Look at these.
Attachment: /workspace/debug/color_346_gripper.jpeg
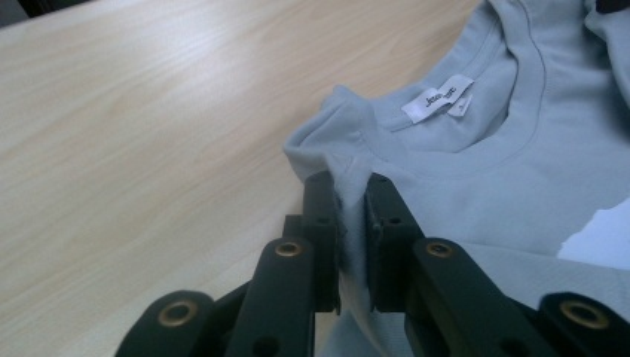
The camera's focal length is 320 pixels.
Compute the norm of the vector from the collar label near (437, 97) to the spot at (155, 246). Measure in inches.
about 7.4 inches

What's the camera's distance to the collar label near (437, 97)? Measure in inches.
about 8.3 inches

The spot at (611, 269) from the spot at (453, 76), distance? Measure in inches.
about 5.6 inches

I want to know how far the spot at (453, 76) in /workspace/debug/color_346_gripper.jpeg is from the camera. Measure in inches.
about 8.8 inches

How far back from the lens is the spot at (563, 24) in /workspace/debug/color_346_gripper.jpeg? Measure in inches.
about 9.1 inches

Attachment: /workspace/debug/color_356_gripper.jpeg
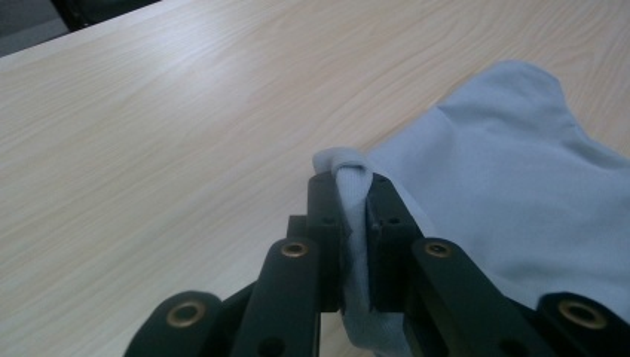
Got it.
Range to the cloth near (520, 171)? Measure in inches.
about 10.9 inches

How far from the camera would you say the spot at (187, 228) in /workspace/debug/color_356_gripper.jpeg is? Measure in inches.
about 8.8 inches

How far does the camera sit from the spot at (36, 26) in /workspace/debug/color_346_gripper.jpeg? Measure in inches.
about 8.9 inches

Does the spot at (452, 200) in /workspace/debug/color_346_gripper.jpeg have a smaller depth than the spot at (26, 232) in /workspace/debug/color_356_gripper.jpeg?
yes

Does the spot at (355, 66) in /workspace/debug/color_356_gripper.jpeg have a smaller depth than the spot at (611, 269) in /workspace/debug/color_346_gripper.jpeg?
no

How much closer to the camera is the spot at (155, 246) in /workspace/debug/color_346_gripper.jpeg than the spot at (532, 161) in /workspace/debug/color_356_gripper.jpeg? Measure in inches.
5.0 inches

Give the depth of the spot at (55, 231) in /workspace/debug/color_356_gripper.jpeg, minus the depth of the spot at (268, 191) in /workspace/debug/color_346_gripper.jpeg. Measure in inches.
1.4 inches

